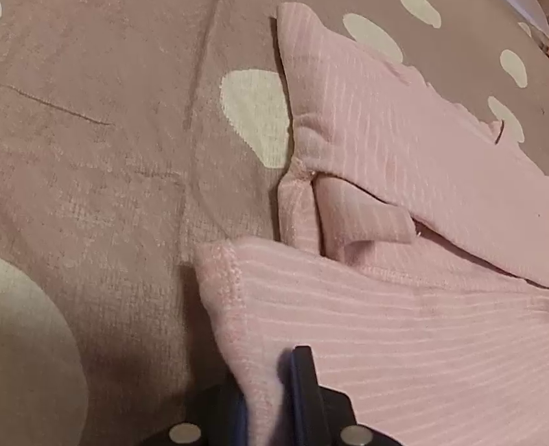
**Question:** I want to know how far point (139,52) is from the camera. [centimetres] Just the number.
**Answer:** 18.5

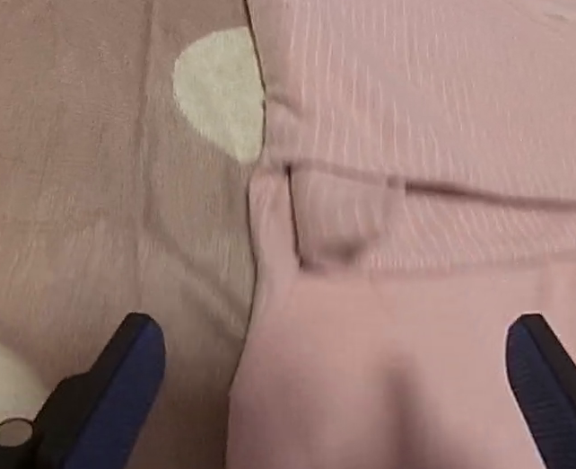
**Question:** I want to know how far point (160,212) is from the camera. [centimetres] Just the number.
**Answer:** 20.0

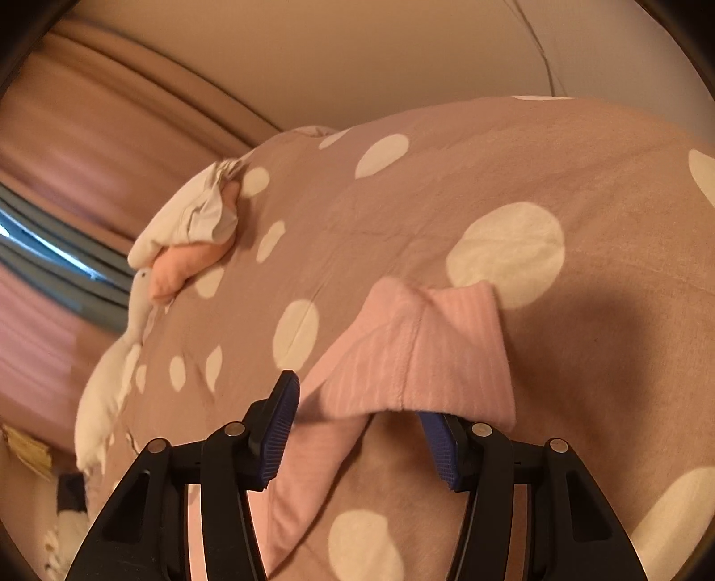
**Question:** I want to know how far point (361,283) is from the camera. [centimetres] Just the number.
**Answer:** 20.7

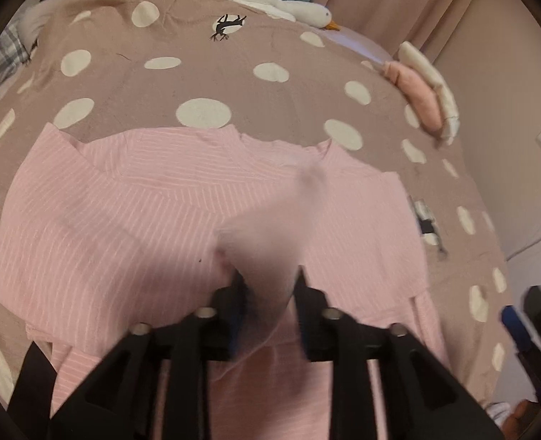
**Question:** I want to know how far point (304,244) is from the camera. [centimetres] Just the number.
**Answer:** 17.5

